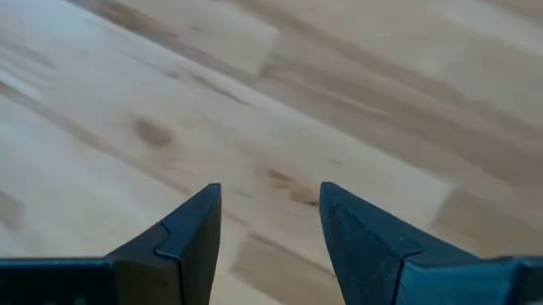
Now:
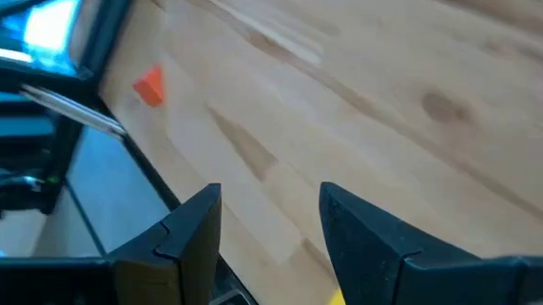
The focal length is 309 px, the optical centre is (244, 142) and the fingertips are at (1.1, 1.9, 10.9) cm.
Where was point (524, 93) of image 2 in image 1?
[203, 115]
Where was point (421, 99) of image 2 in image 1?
[134, 127]
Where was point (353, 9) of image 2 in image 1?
[62, 39]
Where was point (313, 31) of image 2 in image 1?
[30, 65]
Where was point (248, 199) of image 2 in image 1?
[5, 251]
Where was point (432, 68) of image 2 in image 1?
[136, 98]
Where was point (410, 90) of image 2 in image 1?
[124, 120]
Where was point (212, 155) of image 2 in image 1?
out of view
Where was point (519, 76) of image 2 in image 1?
[198, 100]
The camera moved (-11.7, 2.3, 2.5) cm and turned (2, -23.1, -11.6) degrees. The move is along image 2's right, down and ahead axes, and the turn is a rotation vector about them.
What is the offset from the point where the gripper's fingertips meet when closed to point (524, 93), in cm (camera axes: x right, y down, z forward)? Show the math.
In image 1: (203, 115)
Lens distortion: small
Corrected for the turn = (203, 115) rotated by (-2, 23.1, 11.6) degrees = (334, 130)
Disparity in x = 334 - 524 = -190 px
Pixels from centre = 334 - 244 = 90 px
Depth = (focal length * move right - pixels from centre * move ahead) / disparity = (309 * (-11.7) - 90 * 2.5) / (-190) = (-3615.3 - 225) / (-190) = -3840.3 / (-190) = 20.2 cm
Right of the camera: about 18.6 cm
Down from the camera: about -3.3 cm
From the fingertips = (right, down, depth) - fingertips = (18.6, -3.3, 20.2) - (1.1, 1.9, 10.9) = (17.5, -5.2, 9.3) cm
Is that point where the fingertips would close? no
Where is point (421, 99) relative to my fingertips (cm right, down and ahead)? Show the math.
In image 1: (134, 127)
Lens distortion: small
Corrected for the turn = (134, 127) rotated by (-2, 23.1, 11.6) degrees = (266, 130)
Disparity in x = 266 - 421 = -155 px
Pixels from centre = 266 - 244 = 22 px
Depth = (focal length * move right - pixels from centre * move ahead) / disparity = (309 * (-11.7) - 22 * 2.5) / (-155) = (-3615.3 - 55) / (-155) = -3670.3 / (-155) = 23.7 cm
Right of the camera: about 13.7 cm
Down from the camera: about -3.4 cm
From the fingertips = (right, down, depth) - fingertips = (13.7, -3.4, 23.7) - (1.1, 1.9, 10.9) = (12.6, -5.3, 12.8) cm
Is that point where the fingertips would close? no
